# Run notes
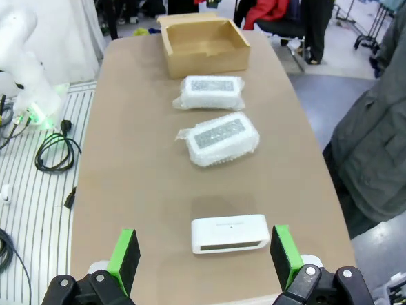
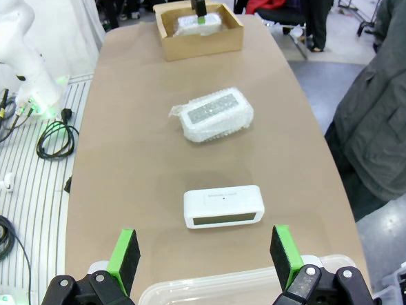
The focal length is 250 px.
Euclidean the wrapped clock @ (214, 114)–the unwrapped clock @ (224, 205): 206 mm
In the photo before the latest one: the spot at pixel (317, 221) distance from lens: 490 mm
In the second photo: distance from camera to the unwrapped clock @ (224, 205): 402 mm
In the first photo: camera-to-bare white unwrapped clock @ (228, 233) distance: 407 mm
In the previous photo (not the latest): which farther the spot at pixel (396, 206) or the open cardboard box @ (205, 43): the open cardboard box @ (205, 43)
